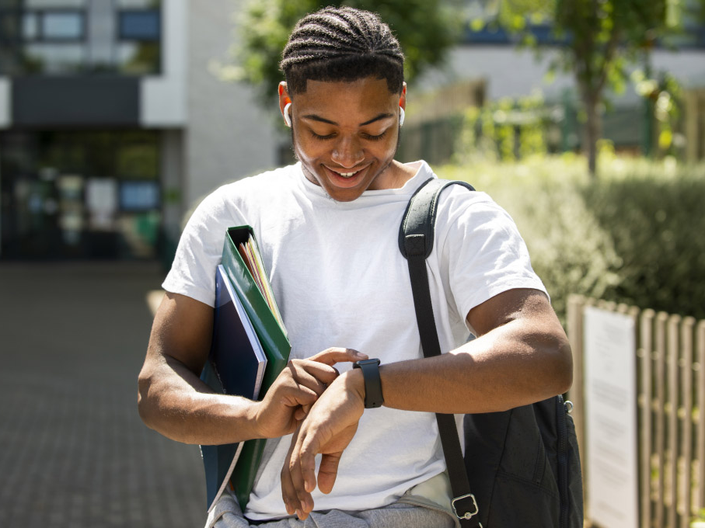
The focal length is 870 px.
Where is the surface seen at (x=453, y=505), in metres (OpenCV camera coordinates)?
(0.19, 0.46, 1.65)

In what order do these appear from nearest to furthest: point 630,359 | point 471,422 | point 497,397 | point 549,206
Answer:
point 497,397, point 471,422, point 630,359, point 549,206

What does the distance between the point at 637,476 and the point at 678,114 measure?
4.49 meters

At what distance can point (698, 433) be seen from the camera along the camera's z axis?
4.03 metres

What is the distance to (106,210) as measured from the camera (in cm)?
2234

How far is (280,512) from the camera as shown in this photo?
166 centimetres

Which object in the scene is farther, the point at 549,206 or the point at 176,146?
the point at 176,146

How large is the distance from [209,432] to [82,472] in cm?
454

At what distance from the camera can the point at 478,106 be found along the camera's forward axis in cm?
1127

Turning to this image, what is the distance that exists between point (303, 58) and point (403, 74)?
8.5 inches

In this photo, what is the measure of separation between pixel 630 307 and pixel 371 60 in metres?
4.10

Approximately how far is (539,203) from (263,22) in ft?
23.5

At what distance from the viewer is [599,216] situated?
5.59 m

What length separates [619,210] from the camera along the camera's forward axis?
5.65m

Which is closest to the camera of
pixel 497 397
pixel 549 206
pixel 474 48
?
pixel 497 397

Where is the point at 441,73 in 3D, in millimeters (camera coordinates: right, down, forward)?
(1588, -3419, 15560)

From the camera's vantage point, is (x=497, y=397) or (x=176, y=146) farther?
(x=176, y=146)

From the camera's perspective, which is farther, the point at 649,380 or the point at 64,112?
the point at 64,112

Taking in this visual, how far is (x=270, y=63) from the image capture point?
12207 mm

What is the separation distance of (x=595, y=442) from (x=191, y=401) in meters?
3.41

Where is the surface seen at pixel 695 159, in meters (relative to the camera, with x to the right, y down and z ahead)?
(3.34, -1.02, 8.48)

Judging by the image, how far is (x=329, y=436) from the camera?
1.42 meters

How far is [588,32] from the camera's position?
658cm
